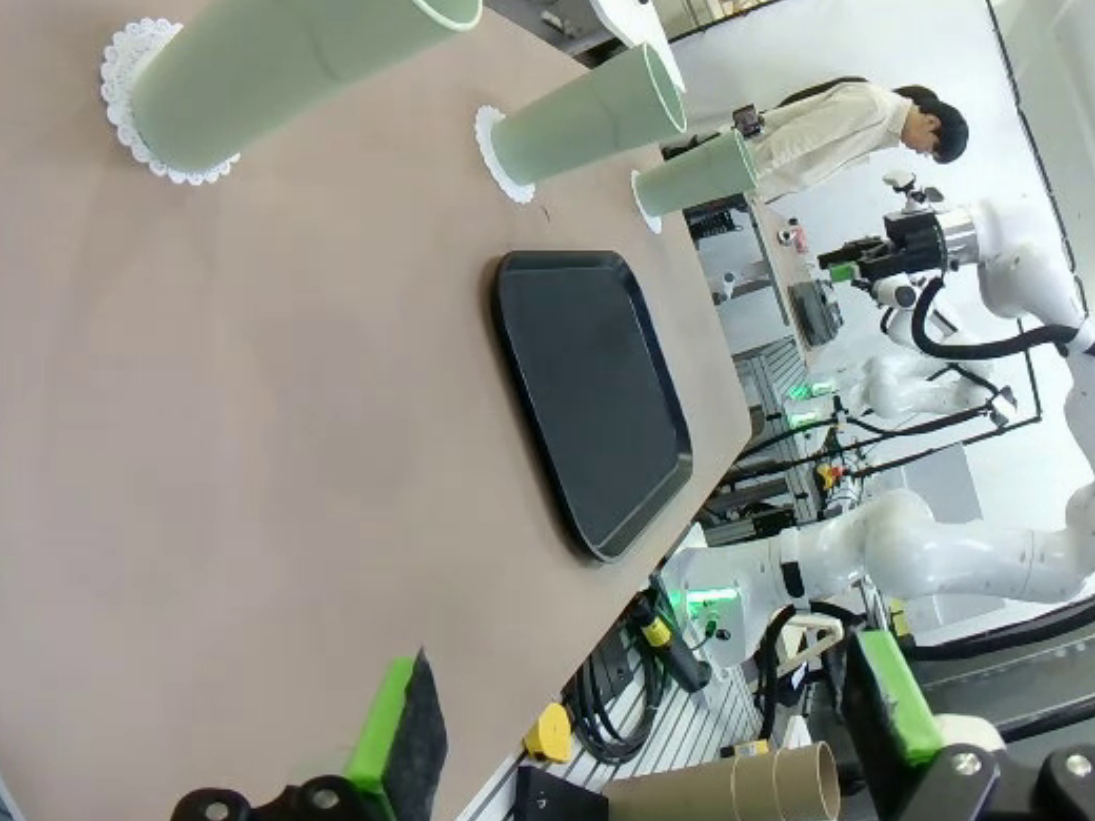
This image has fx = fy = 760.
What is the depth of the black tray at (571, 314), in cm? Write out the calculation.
Physical span ~ 27.4 cm
Edge pixels: (549, 254), (644, 526)
Span in pixels = sqrt((644 - 549)**2 + (526 - 254)**2) = 288 px
Distance from the camera = focal length * physical span / span in pixels = 760 * 27.4 / 288 = 72.3 cm
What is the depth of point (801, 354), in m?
2.386
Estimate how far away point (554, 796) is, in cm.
64.4
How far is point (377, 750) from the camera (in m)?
0.100
